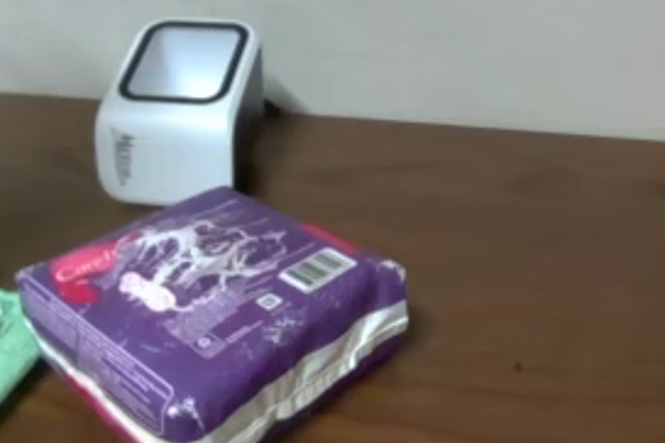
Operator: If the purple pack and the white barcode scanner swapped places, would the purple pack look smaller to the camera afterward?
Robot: Yes.
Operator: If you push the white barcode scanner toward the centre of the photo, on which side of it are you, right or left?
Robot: Left.
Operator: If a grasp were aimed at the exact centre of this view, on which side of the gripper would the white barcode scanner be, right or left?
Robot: Left.
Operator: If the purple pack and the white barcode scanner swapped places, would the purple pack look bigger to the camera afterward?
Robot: No.
